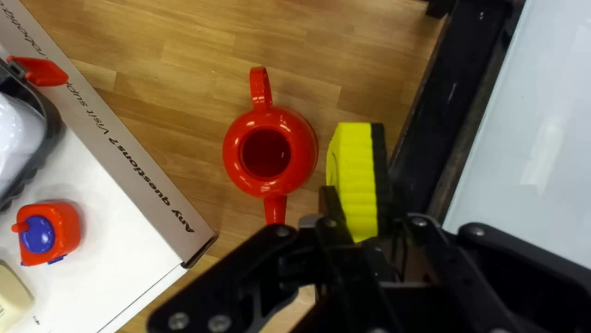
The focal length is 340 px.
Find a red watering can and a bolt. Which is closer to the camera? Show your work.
Red watering can: at (269, 141), depth ≈ 38.0 cm
Bolt: at (179, 318), depth ≈ 8.2 cm
Compare the depths: 8.2 < 38.0
Closer: bolt
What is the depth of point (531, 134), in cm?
21.4
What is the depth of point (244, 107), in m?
0.433
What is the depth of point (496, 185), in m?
0.218
